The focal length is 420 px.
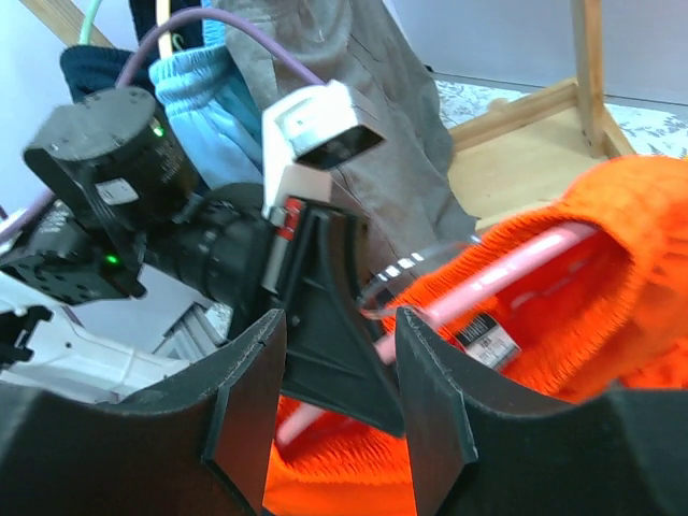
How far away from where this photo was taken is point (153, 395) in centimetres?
7.3

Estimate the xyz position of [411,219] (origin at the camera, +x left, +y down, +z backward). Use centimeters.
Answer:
(-8.7, -5.6, -55.2)

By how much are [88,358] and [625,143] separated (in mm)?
715

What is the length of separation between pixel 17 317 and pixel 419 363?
482mm

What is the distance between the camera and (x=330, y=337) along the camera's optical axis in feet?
0.72

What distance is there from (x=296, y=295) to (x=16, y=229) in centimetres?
21.5

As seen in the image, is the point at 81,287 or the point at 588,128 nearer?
the point at 81,287

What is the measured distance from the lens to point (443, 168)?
71.9 centimetres

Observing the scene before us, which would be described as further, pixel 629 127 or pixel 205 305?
pixel 205 305

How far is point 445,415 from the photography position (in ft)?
0.25

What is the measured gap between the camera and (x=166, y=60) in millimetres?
345

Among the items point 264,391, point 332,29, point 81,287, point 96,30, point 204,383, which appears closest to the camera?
point 204,383

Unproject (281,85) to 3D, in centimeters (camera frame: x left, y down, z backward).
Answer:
(5.1, -14.2, -33.8)

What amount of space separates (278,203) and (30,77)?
1.852 ft

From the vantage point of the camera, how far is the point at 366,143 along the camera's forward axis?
228 mm

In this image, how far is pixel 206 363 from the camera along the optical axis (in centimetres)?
9.3

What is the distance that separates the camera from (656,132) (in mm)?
596
